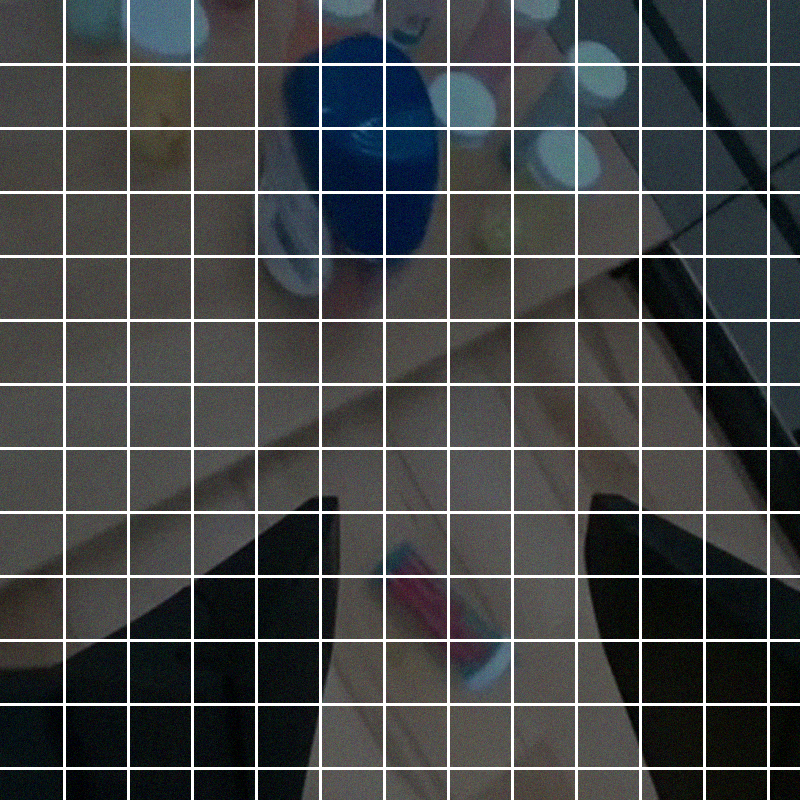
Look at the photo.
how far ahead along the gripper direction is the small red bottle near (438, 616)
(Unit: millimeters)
The small red bottle near (438, 616): 150 millimetres.

